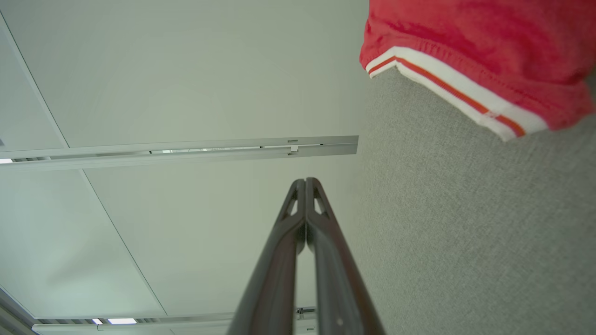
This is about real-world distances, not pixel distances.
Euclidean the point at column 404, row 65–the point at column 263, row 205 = 84 cm.
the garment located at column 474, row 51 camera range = 11 cm.
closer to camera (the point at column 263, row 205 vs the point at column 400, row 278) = The point at column 400, row 278.
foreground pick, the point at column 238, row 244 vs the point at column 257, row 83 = The point at column 257, row 83.
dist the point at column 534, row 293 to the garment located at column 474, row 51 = 14 cm.
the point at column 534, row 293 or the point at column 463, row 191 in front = The point at column 534, row 293.
